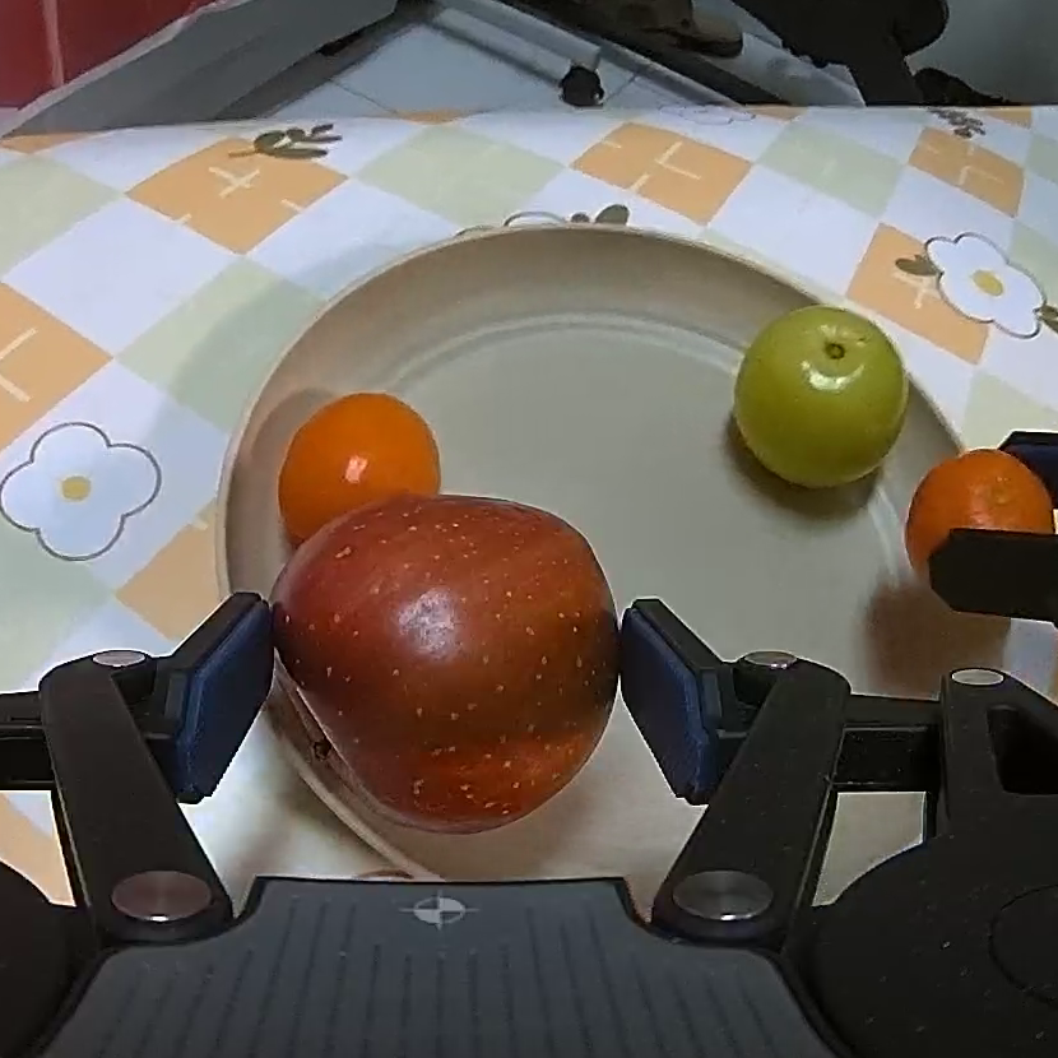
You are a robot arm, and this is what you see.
Would nudging the camera leftward bring the orange seen at (x=365, y=445) closer to the middle of the view?
Yes.
Which side of the frame, right or left, would you cut away to lose the green fruit seen at (x=825, y=376) while keeping the orange seen at (x=365, y=445)?
Right.
If an editor dragged the two together until they overlapped, respecting occlusion by depth, which of the red apple seen at (x=442, y=630) or the orange seen at (x=365, y=445) would get covered?
The orange.
If you cut the photo vertically between the green fruit seen at (x=825, y=376) and the red apple seen at (x=442, y=630), would the red apple seen at (x=442, y=630) be on the right-hand piece?
No.
If a portrait-mode effect kept the foreground crisp and blurred the background, which of the green fruit seen at (x=825, y=376) or the red apple seen at (x=442, y=630) would end up blurrier?
The green fruit.
